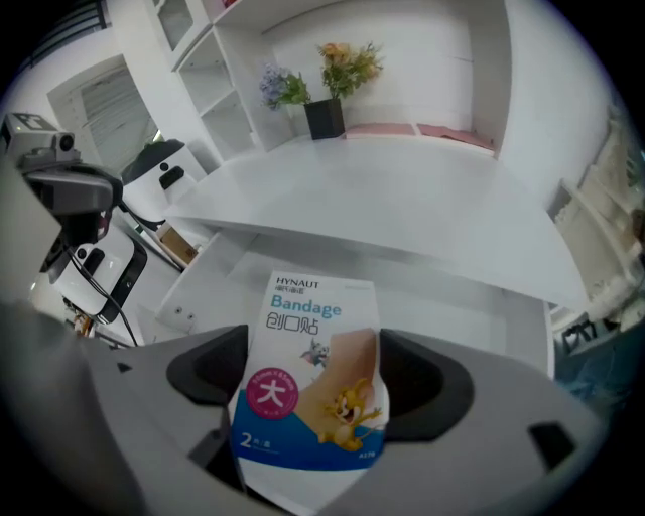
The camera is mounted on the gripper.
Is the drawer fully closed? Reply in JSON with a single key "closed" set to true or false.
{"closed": false}
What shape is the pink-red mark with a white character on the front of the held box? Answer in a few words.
A circle.
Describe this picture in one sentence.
A gripper holds a bandage box with cartoon characters on it in front of an open white drawer, with a white desktop and a dark pot of flowers behind.
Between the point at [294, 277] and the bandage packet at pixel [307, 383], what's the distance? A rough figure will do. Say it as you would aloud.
Sixty-seven millimetres
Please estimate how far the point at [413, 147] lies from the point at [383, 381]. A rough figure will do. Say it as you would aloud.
Four hundred millimetres
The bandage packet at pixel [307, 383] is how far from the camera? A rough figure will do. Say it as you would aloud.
Seventy millimetres
